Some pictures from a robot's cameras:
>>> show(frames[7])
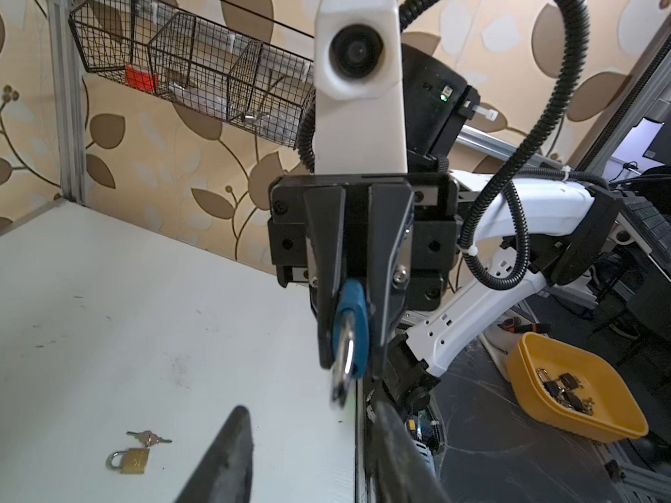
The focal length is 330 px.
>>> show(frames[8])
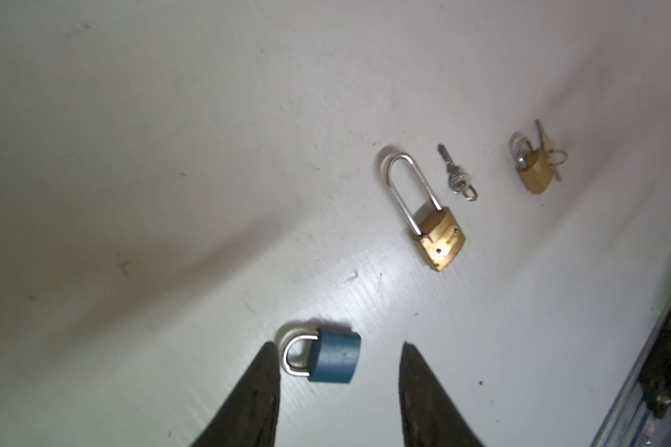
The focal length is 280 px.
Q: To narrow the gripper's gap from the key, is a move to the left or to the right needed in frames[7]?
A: left
